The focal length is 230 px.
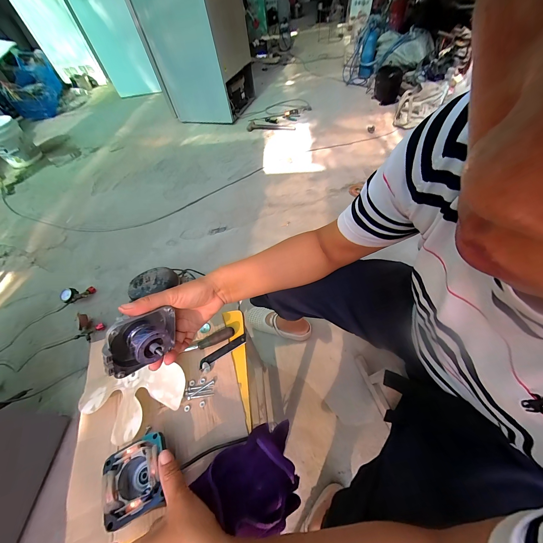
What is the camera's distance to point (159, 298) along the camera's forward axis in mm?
297

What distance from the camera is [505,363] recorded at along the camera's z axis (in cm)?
20.5

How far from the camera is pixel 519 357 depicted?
193mm

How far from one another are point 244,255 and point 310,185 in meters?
0.563

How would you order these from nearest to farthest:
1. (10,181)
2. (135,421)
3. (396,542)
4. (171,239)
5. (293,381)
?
(396,542), (135,421), (293,381), (171,239), (10,181)

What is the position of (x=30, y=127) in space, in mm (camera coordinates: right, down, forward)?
(-1971, -1174, 1897)

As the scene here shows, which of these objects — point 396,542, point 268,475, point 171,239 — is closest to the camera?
point 396,542

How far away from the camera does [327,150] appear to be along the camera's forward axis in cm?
146.7

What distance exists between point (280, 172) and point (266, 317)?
96.5 centimetres

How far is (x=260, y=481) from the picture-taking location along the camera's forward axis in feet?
0.975

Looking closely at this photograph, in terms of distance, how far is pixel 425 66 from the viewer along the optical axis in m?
1.625

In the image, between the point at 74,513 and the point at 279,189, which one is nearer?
the point at 74,513

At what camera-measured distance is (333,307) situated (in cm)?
48.7

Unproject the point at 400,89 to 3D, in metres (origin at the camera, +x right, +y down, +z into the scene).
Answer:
(0.933, -1.316, 1.674)

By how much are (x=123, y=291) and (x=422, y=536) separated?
1232mm

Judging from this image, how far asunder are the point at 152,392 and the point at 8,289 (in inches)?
50.44

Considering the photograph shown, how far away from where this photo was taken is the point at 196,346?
432 millimetres

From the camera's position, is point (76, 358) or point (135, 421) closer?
point (135, 421)

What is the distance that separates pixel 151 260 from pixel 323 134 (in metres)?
1.371

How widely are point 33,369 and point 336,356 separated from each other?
3.703ft

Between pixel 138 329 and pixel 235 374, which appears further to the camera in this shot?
pixel 235 374

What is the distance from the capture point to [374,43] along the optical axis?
1832 millimetres

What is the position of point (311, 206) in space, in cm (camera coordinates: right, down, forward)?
(21.7, -35.4, 127.0)
